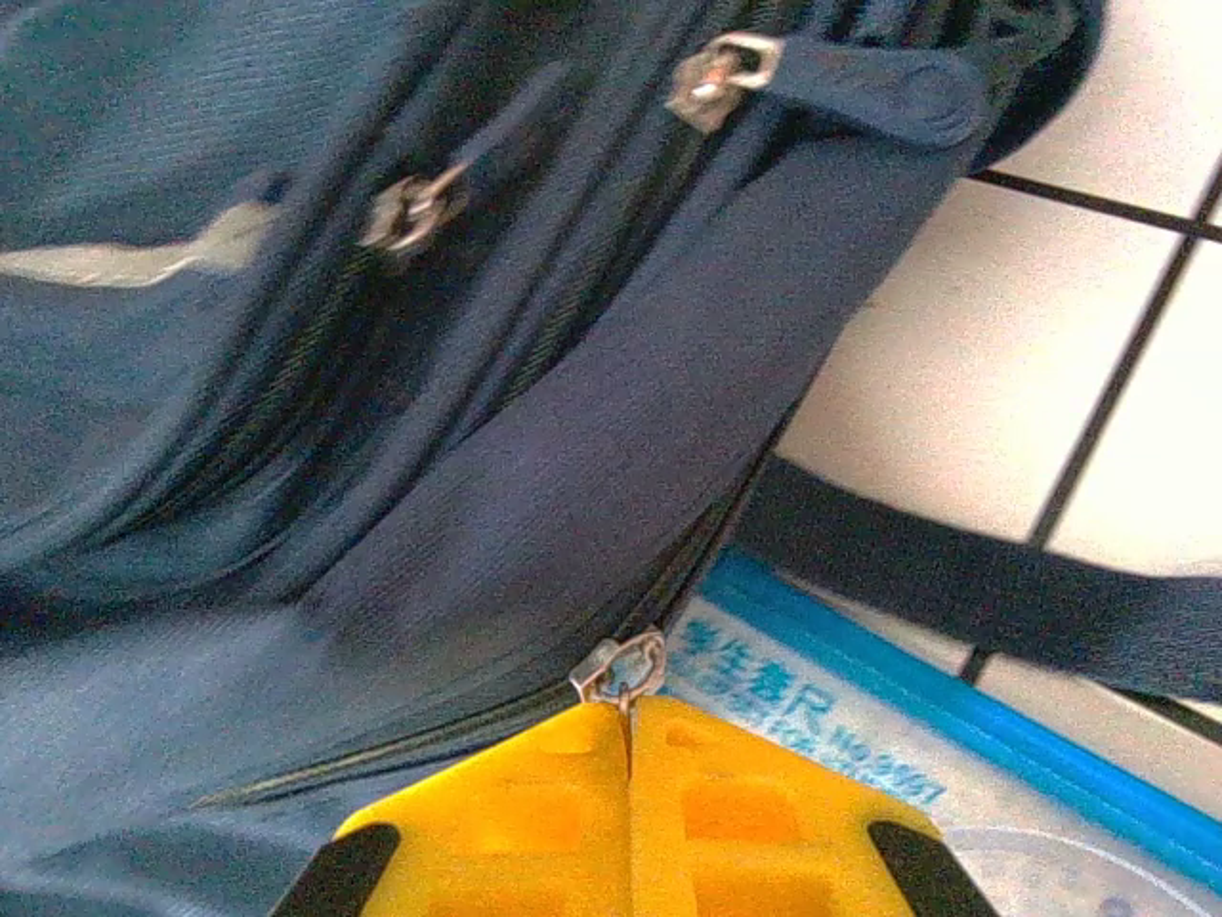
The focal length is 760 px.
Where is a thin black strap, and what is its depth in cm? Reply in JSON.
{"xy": [1135, 631], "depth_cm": 14.4}
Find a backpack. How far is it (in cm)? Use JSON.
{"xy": [596, 234], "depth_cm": 11.4}
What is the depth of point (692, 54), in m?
0.113
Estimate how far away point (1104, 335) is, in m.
0.165
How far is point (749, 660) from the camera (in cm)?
16.4
